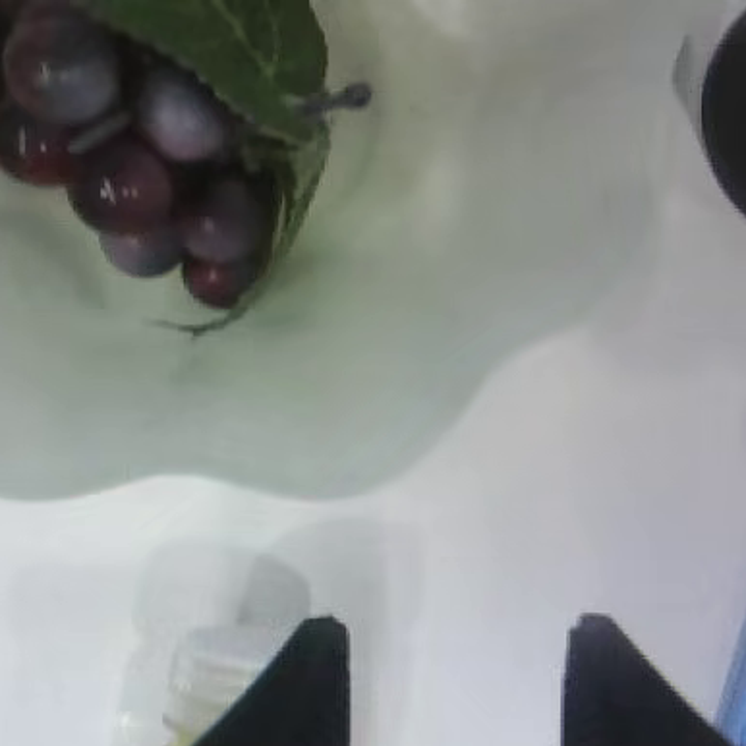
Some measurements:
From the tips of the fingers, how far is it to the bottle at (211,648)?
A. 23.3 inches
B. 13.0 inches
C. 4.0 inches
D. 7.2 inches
C
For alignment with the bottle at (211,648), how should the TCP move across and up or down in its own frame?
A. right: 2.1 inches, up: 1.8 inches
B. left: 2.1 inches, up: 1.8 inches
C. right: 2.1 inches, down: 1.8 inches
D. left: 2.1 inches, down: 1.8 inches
D
